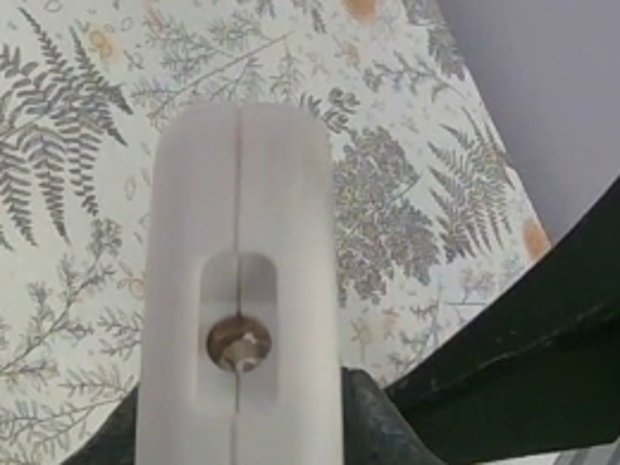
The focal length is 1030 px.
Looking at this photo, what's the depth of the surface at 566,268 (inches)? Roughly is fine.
~7 inches
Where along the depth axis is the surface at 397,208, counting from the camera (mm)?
~653 millimeters
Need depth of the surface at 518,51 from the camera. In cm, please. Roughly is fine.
~80 centimeters
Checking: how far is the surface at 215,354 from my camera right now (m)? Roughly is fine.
~0.08 meters
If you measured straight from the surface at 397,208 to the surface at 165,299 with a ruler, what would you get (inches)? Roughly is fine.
~22 inches
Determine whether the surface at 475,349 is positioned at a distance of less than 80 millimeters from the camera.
no
